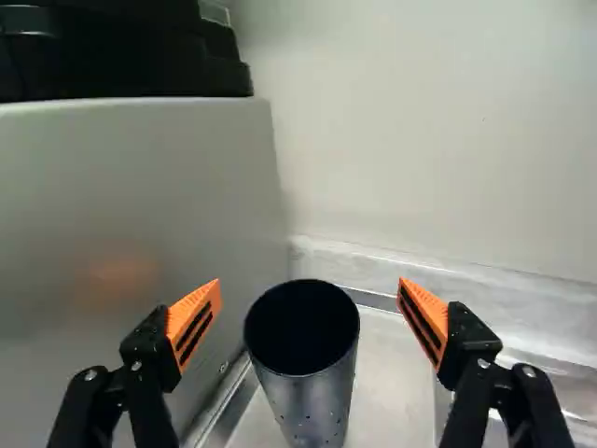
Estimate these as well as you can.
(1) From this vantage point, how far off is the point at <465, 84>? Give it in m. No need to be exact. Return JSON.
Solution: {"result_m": 0.25}
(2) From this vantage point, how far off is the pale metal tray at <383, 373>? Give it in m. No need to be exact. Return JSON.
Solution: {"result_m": 0.28}
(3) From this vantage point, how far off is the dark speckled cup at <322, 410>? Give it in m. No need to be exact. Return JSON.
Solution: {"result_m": 0.16}
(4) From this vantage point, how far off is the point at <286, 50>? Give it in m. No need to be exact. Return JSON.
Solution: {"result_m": 0.30}
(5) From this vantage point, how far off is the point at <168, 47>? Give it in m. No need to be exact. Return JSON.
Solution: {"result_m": 0.17}
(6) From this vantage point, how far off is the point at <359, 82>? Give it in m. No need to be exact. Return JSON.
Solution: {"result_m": 0.29}
